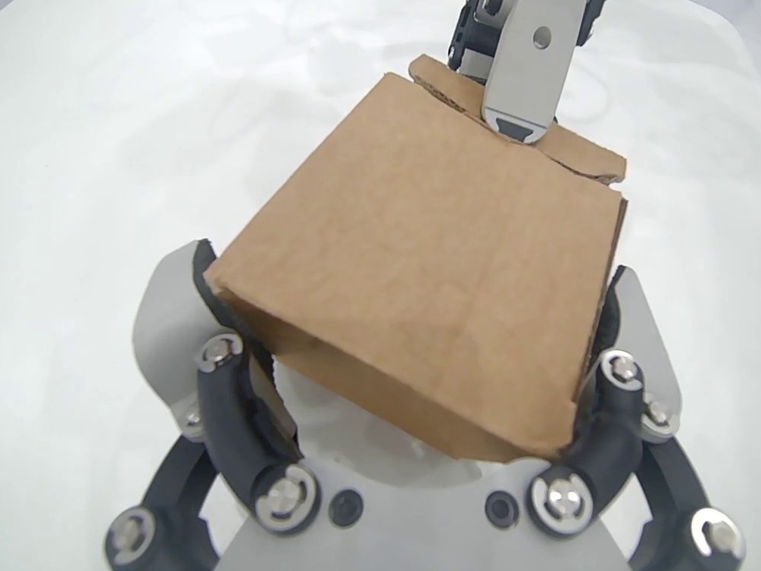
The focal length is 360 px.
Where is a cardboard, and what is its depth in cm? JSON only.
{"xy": [428, 267], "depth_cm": 8.5}
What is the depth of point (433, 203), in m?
0.094
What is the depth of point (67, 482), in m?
0.107
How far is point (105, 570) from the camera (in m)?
0.098
